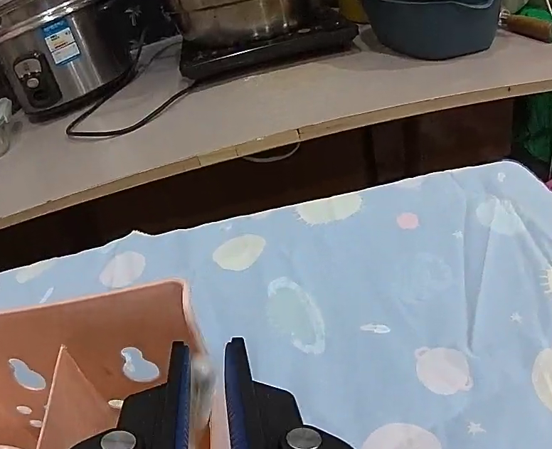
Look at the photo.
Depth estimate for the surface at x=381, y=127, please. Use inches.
Its depth is about 25.0 in.
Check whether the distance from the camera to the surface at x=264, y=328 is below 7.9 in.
No
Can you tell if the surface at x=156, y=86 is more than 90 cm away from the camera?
No
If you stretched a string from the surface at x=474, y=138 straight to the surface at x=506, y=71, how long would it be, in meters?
approx 0.154 m
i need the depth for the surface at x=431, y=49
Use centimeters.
Depth: 56.9 cm.
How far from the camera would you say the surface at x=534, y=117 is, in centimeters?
I'd say 67.0 cm.
